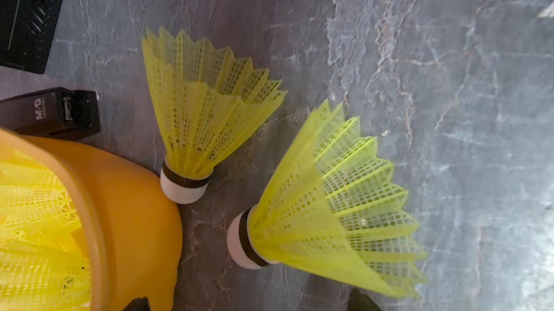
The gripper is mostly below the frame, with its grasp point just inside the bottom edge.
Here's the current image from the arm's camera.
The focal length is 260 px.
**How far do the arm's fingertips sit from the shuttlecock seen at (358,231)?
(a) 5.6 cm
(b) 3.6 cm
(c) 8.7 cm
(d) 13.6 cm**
a

